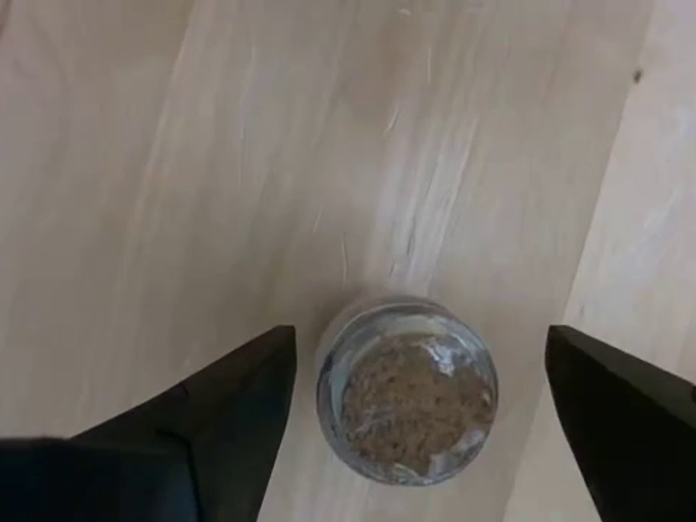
Q1. Lateral offset, tool tip to the cork-topped jar?
A1. left 5 mm

Q2. What depth does the camera see the cork-topped jar at?
A2. about 90 mm

